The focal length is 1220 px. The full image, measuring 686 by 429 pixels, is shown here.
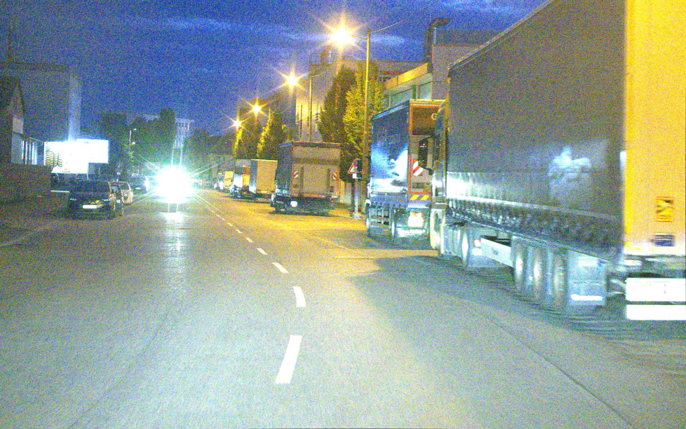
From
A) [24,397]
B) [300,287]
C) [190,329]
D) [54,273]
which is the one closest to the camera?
[24,397]

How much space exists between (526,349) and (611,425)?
3.74m

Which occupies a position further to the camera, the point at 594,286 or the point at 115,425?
the point at 594,286

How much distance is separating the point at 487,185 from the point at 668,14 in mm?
9624

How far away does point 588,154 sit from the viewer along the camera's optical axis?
14013 mm

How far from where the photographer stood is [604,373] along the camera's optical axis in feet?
33.7

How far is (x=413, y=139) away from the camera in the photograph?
31404 millimetres

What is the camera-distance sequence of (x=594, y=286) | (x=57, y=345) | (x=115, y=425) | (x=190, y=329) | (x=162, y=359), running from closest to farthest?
1. (x=115, y=425)
2. (x=162, y=359)
3. (x=57, y=345)
4. (x=190, y=329)
5. (x=594, y=286)

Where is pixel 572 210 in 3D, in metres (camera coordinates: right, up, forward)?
(2.79, 0.00, 14.72)

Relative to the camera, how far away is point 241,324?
13.6 m

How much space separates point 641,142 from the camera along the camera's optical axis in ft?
39.3

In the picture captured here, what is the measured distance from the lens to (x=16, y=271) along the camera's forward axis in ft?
69.5

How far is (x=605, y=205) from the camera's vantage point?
1322cm

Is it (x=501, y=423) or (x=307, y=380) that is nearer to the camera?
(x=501, y=423)

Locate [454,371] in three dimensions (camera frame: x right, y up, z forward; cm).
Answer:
(96, -135, 1031)

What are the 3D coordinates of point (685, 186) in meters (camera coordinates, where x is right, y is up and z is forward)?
(3.38, 0.23, 12.00)

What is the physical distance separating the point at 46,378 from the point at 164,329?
3.20 metres

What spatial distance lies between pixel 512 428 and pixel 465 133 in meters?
17.0

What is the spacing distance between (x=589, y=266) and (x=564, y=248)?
690 mm

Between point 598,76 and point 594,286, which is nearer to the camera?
point 598,76

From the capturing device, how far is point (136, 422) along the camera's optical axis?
7.96 meters

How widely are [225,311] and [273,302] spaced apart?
1.27 m

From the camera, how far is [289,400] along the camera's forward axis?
8919 millimetres
